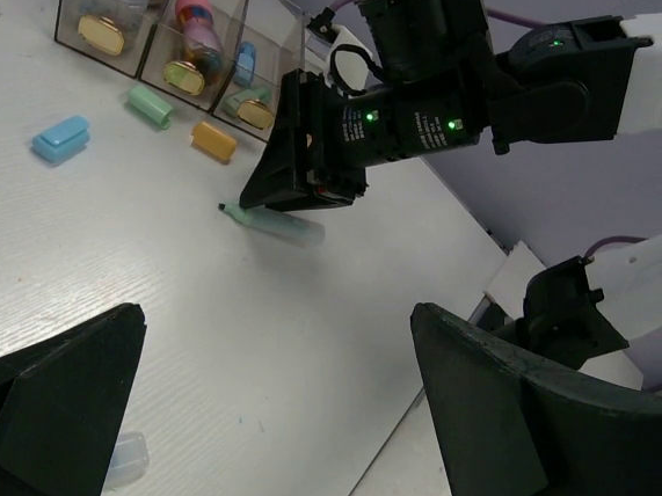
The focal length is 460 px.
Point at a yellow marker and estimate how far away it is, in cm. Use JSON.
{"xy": [210, 139], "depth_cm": 43.7}
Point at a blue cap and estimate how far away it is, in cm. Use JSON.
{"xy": [67, 137], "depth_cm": 34.5}
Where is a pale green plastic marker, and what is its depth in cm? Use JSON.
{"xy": [303, 232], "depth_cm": 45.2}
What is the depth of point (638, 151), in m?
0.574
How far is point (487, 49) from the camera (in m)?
0.261
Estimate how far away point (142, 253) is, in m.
0.346
